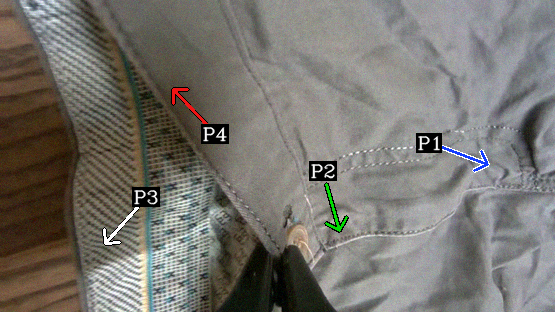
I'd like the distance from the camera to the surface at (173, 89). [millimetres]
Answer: About 99 mm.
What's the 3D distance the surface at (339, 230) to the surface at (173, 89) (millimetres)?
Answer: About 96 mm.
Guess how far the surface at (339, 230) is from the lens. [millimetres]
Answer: About 135 mm.
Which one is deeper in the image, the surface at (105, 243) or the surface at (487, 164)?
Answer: The surface at (487, 164).
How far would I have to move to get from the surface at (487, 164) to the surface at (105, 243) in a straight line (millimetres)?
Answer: About 208 mm.
